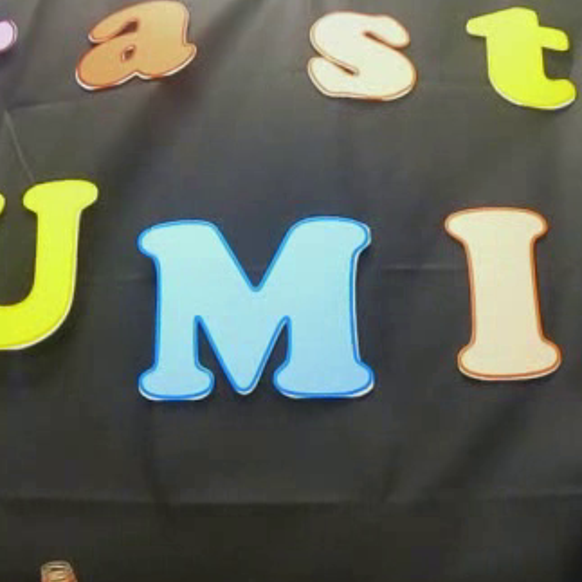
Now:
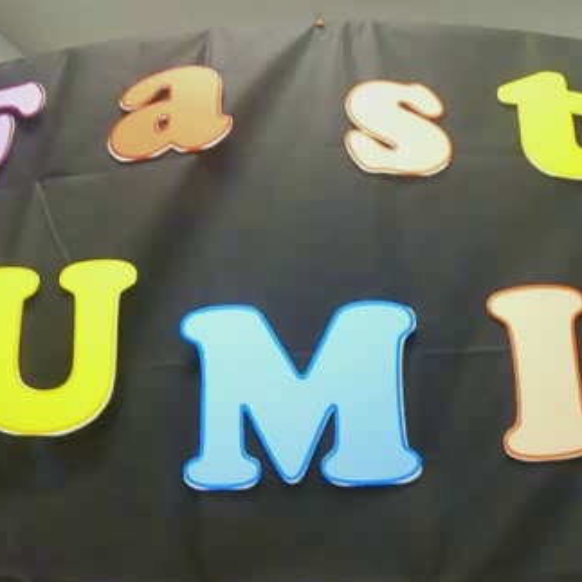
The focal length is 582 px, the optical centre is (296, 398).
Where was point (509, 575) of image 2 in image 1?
[461, 497]
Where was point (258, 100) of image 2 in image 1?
[223, 30]
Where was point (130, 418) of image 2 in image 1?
[88, 331]
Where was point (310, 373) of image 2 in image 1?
[264, 286]
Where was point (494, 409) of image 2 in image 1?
[448, 326]
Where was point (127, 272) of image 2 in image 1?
[88, 191]
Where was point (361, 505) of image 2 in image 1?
[312, 419]
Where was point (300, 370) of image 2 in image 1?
[254, 283]
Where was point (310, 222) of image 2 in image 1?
[269, 142]
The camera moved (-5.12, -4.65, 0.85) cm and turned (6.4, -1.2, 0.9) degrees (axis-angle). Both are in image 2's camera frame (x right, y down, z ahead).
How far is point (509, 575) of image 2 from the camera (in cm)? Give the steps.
In image 1: (461, 497)
Lens distortion: too large to triangulate
Depth ≈ 74.8 cm
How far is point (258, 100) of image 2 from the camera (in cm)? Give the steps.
In image 1: (223, 30)
Lens distortion: too large to triangulate
Depth ≈ 89.5 cm
